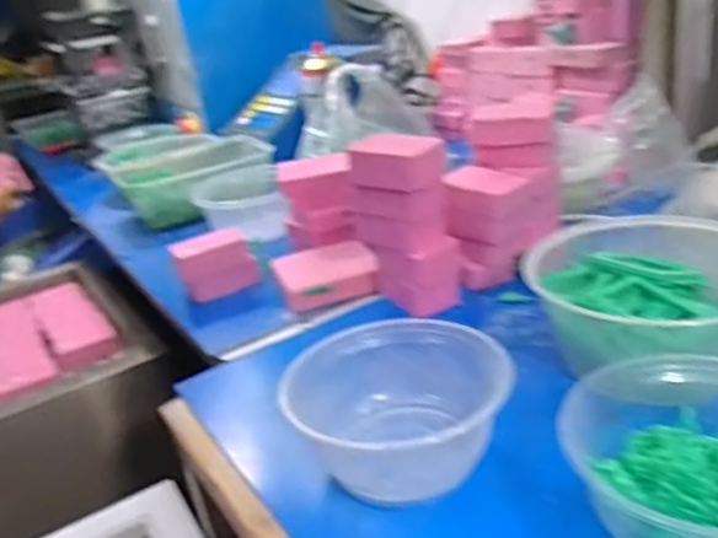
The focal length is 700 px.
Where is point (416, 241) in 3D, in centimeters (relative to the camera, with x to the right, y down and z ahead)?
(4.7, -2.3, 57.6)

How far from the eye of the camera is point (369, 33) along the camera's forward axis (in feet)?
4.492

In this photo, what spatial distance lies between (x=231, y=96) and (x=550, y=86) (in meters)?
0.559

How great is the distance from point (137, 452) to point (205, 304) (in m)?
0.269

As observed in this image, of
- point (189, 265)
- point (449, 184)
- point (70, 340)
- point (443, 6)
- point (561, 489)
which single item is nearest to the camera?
point (561, 489)

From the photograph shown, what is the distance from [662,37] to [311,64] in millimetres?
471

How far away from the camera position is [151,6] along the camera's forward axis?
1.220 m

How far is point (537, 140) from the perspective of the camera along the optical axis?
0.615m

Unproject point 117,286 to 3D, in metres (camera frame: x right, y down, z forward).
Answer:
(-0.361, 0.027, 1.049)

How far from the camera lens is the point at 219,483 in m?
0.453

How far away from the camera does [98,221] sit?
3.270ft

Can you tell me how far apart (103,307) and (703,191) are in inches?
30.92

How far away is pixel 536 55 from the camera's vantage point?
0.938m

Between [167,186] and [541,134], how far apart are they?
49.8 centimetres

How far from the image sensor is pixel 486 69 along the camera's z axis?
100.9cm

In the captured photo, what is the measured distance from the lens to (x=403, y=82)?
110.8 cm

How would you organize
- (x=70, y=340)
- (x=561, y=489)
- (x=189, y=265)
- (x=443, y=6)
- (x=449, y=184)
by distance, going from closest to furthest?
(x=561, y=489), (x=449, y=184), (x=189, y=265), (x=70, y=340), (x=443, y=6)

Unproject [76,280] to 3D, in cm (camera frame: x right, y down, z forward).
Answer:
(-43.7, 1.8, 108.8)

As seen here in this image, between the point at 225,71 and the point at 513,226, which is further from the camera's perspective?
the point at 225,71

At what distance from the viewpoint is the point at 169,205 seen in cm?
92.3

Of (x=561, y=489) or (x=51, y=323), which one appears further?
(x=51, y=323)

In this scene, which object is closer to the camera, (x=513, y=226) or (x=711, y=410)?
(x=711, y=410)

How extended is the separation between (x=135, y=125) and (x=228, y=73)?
0.217 m
